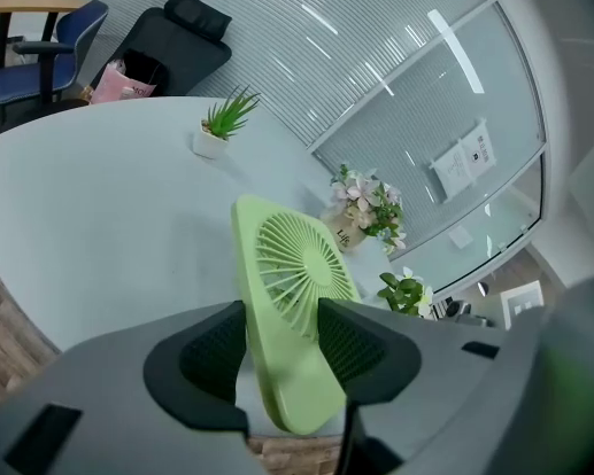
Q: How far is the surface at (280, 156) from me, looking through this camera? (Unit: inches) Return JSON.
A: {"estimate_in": 19.8}
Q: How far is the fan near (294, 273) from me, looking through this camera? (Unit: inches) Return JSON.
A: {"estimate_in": 4.5}
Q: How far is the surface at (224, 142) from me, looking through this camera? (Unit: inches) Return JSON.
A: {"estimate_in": 9.1}
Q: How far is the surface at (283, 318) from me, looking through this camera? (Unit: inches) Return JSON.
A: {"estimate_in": 3.8}
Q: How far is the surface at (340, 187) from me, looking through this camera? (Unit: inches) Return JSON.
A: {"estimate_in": 14.2}
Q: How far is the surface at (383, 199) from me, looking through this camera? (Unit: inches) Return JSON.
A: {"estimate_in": 12.8}
